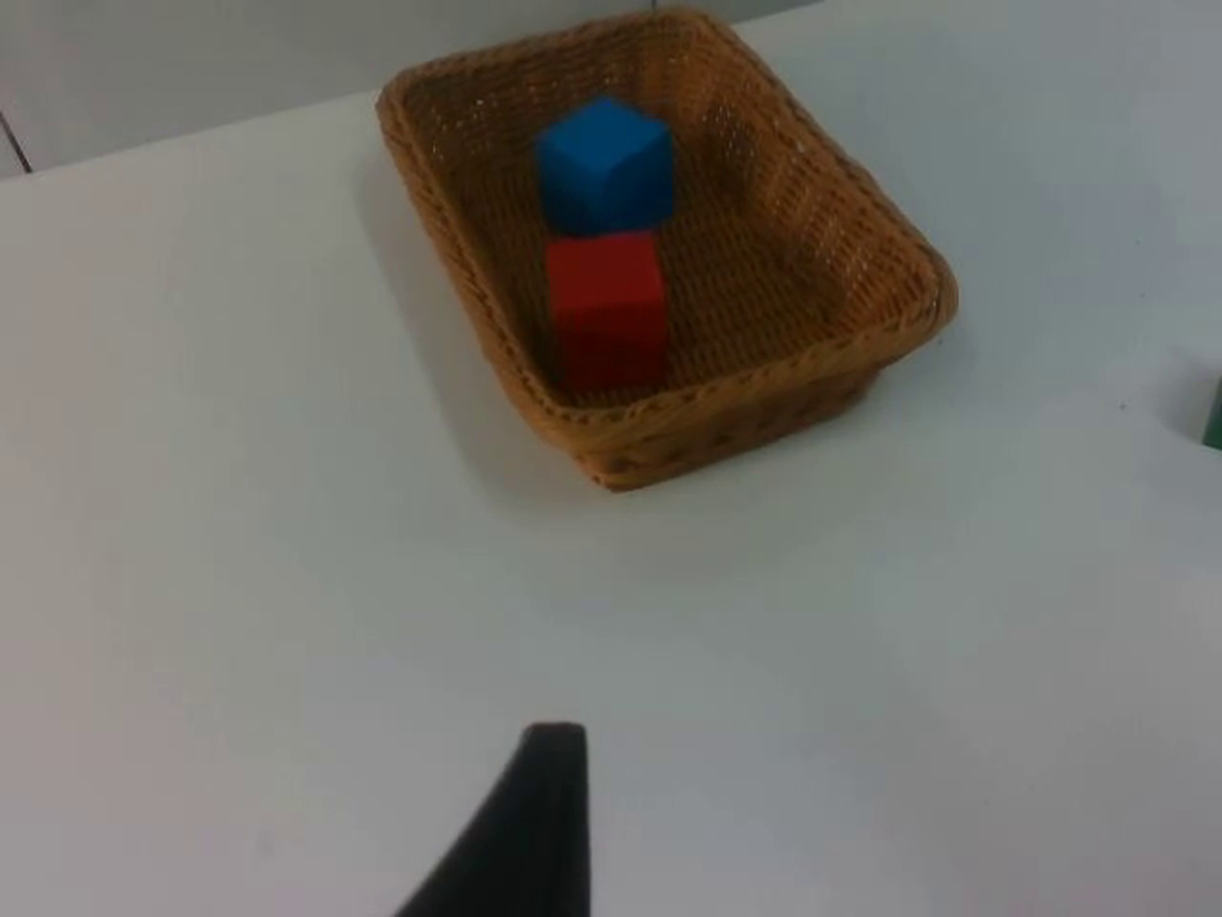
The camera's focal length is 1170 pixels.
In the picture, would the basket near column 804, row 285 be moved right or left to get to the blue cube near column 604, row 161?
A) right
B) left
B)
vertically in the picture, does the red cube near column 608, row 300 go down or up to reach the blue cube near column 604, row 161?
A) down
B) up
B)
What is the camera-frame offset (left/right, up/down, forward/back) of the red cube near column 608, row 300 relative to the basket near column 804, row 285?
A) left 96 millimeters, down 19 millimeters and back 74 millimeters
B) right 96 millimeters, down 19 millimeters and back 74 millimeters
A)
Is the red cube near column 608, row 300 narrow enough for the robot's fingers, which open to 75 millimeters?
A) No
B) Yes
B)
